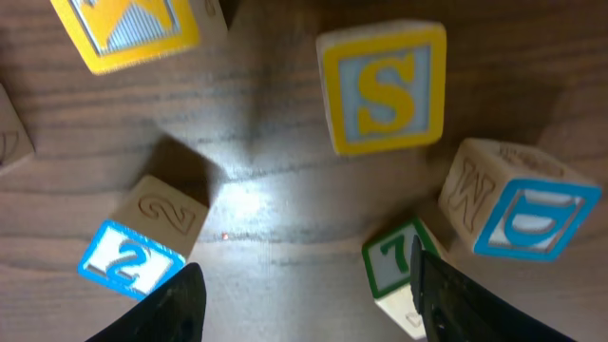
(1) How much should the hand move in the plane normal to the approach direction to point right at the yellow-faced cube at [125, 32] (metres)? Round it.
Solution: Left by 0.04 metres, up by 0.07 metres
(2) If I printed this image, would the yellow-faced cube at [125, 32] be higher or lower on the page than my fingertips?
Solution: Higher
